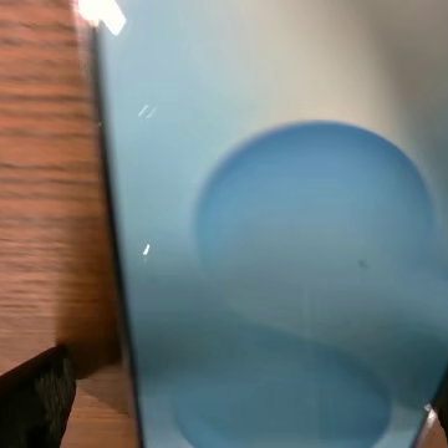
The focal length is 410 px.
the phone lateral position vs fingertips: 0.013 meters right
